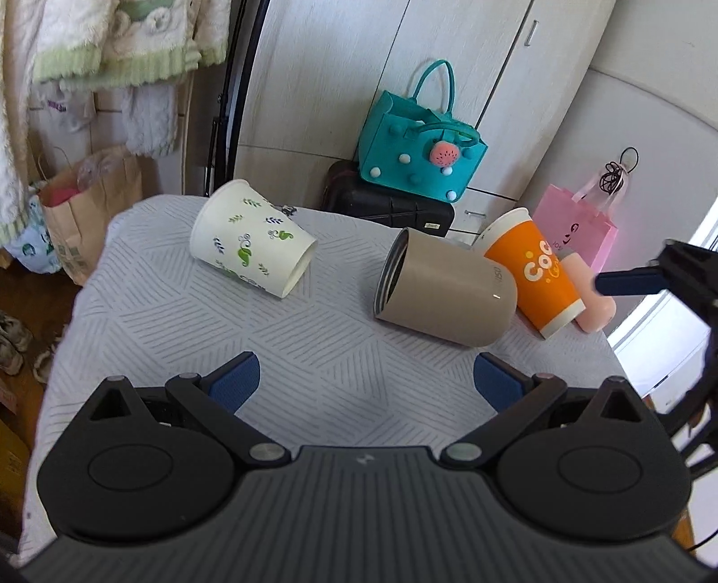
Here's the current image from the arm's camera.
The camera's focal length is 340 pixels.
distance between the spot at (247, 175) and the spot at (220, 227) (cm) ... 75.6
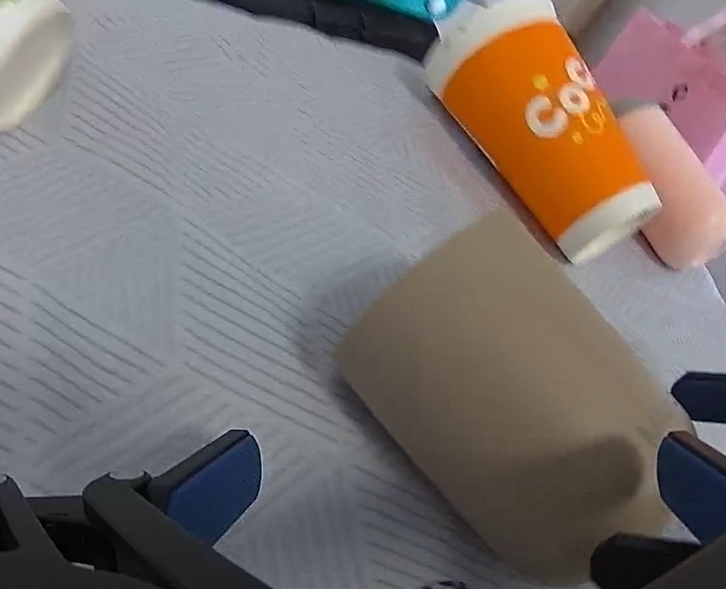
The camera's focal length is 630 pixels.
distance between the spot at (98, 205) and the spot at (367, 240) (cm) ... 11.0
